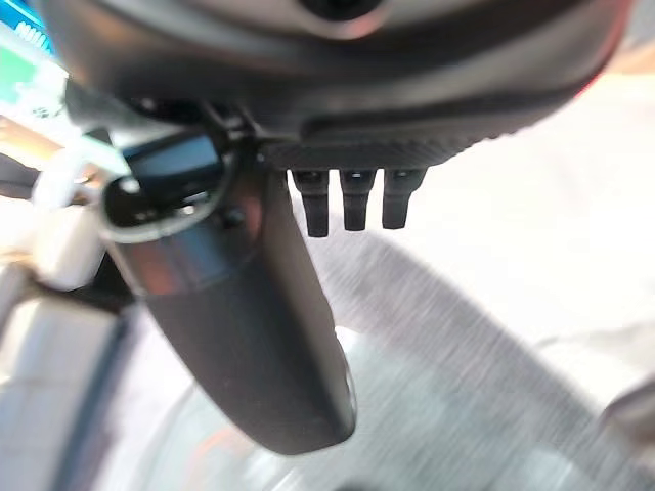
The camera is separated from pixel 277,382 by 7.8 centimeters.
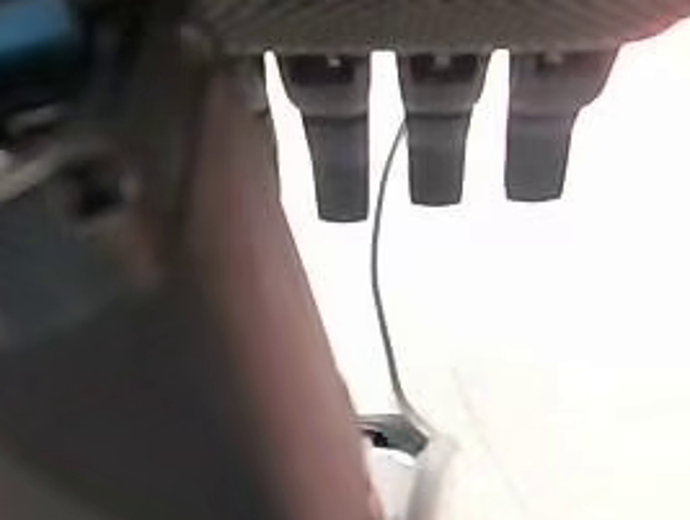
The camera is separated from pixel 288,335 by 7.7 centimeters.
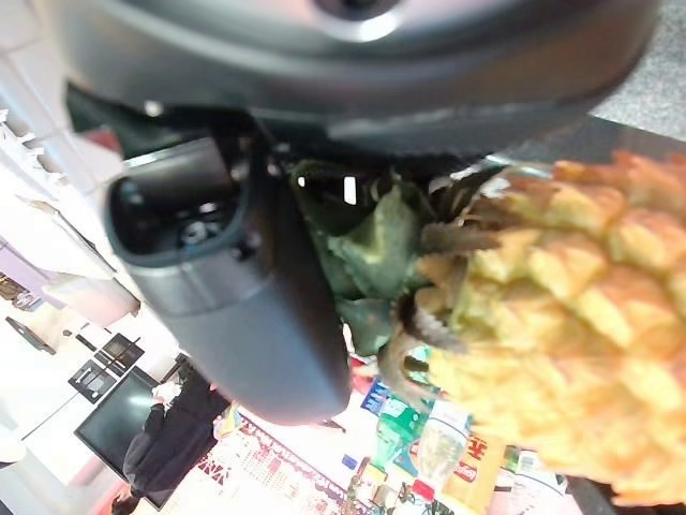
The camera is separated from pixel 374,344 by 9.9 centimeters.
